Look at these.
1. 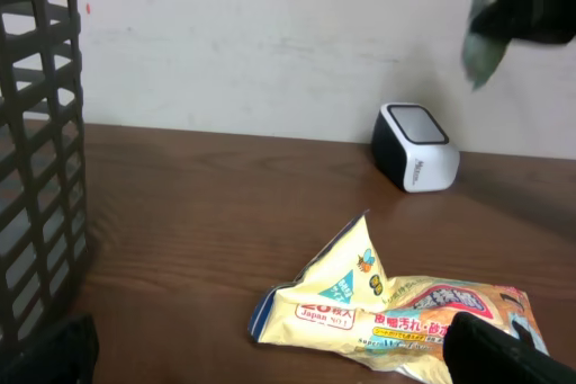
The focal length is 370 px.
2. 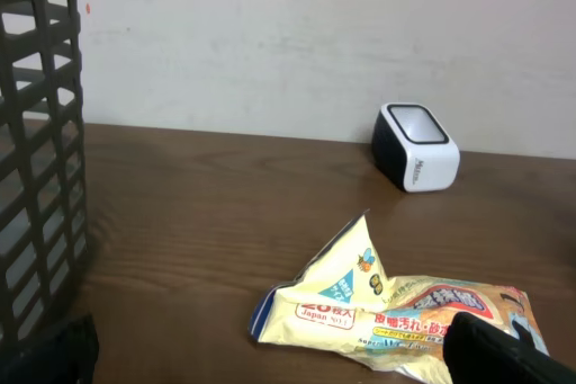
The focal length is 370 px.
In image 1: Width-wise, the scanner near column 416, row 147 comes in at 0.118m.
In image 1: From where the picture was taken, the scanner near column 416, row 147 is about 0.477m away.
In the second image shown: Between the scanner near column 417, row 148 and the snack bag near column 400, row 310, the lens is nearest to the snack bag.
